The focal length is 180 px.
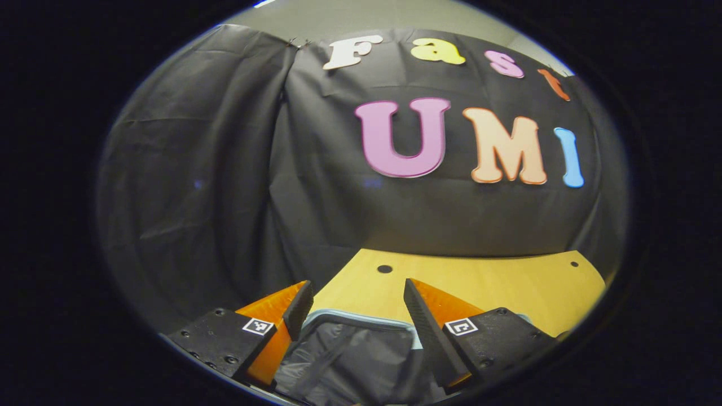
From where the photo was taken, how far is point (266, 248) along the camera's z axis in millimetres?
730

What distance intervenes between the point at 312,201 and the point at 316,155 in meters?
0.212

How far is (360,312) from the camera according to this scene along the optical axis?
0.372 meters

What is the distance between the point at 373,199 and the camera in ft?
2.117

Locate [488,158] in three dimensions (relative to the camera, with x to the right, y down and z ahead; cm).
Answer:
(42.5, -18.4, 47.3)

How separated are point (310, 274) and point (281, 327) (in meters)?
0.825

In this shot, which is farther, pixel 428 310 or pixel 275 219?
pixel 275 219

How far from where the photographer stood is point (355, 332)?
267 mm

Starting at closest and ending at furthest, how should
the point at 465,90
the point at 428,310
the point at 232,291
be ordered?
the point at 428,310 → the point at 465,90 → the point at 232,291

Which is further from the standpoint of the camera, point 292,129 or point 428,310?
point 292,129

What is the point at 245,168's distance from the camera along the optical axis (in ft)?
1.980

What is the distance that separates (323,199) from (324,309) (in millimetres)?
492

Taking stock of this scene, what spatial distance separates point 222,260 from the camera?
1.747 feet

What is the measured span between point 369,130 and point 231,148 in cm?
52.8

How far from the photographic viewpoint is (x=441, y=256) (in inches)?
24.29

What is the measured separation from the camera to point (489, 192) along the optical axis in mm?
501

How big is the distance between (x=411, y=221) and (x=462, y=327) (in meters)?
0.578

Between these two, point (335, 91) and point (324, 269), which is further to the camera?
point (324, 269)

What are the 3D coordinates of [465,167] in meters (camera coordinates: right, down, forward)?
(0.343, -0.148, 0.511)

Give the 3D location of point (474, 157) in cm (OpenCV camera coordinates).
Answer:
(37.6, -18.6, 49.0)

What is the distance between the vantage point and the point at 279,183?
0.722m

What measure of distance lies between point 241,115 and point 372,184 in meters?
0.625

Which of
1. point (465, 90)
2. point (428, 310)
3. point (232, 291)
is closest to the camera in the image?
point (428, 310)
